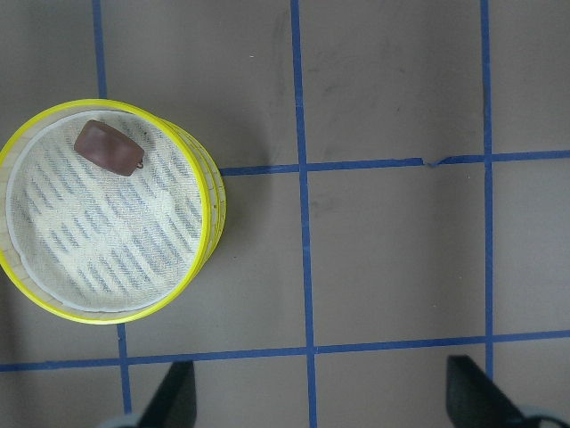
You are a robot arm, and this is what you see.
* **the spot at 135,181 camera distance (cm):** 43
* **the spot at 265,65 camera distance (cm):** 51
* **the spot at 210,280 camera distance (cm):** 53
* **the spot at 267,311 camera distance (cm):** 54
